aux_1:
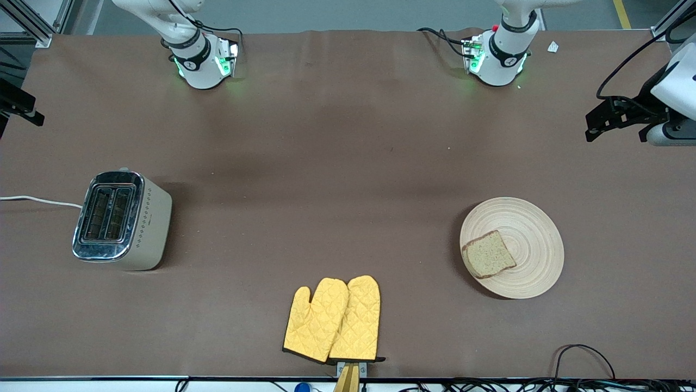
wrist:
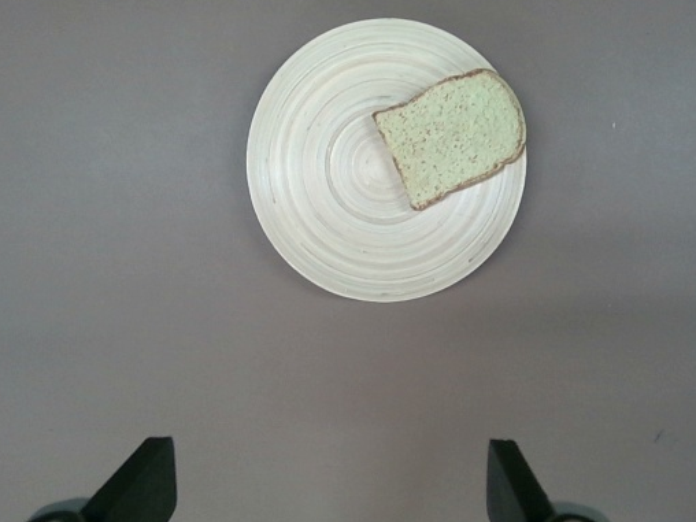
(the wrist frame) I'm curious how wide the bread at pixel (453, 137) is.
The bread at pixel (453, 137) measures 144 millimeters across.

